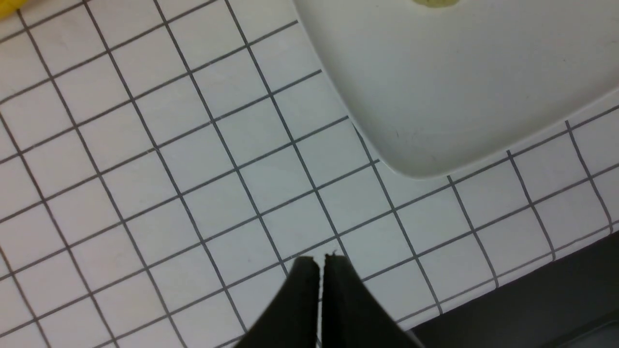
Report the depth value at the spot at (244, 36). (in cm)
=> 32.3
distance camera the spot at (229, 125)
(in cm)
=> 32.6
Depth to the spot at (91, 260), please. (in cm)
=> 33.2
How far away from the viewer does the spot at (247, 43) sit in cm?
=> 32.3
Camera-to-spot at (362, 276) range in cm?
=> 33.3
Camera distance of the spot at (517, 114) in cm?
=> 32.2
